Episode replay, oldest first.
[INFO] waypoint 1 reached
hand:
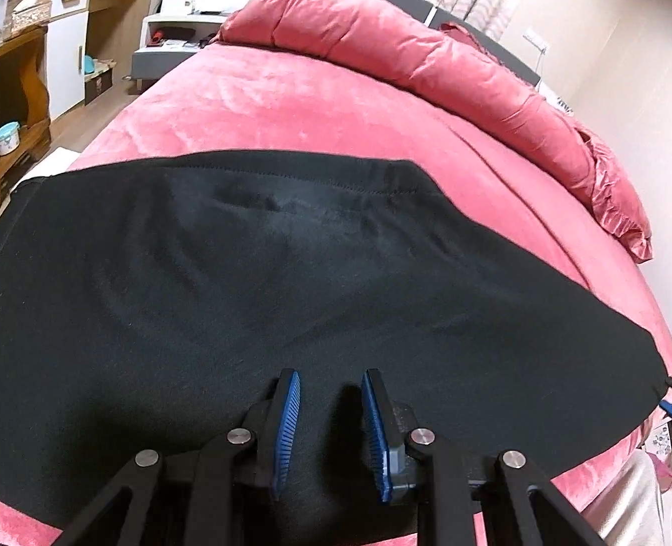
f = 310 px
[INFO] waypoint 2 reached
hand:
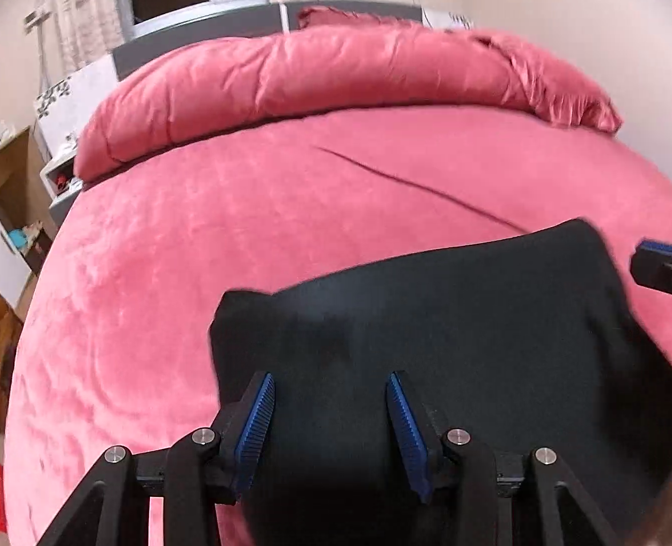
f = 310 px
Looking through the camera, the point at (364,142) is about 44.9 centimeters away.
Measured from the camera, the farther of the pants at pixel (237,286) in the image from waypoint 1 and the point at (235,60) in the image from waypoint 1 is the point at (235,60) in the image from waypoint 1.
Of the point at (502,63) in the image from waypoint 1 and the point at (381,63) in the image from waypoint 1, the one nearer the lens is the point at (381,63) in the image from waypoint 1.
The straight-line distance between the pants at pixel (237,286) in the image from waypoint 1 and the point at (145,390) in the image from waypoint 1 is 6.2 centimeters.
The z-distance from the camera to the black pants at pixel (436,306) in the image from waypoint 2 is 17.5 centimeters.
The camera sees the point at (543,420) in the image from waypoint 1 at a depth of 13.3 centimeters.
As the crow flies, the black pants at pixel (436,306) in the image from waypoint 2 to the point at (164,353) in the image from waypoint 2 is 20.5 centimeters.
